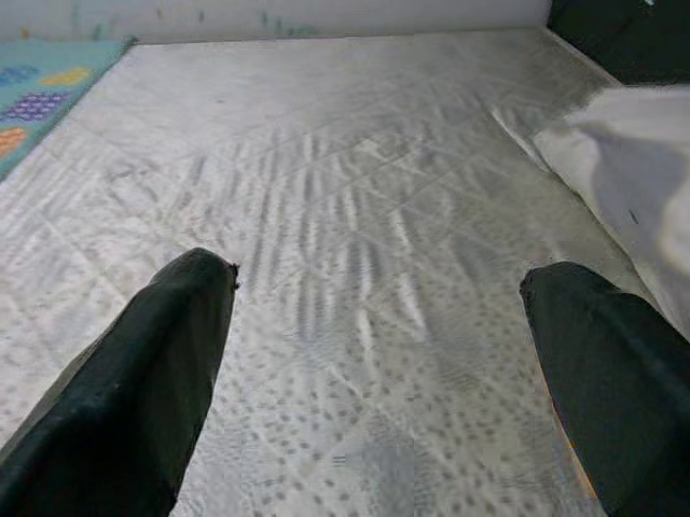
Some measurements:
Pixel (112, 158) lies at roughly 82.2 centimetres from the camera.
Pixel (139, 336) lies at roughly 6.4 centimetres from the camera.
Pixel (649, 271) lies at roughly 52.1 centimetres from the camera.
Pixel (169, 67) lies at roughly 116.5 centimetres from the camera.
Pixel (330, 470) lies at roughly 39.8 centimetres from the camera.
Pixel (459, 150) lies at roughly 81.3 centimetres from the camera.
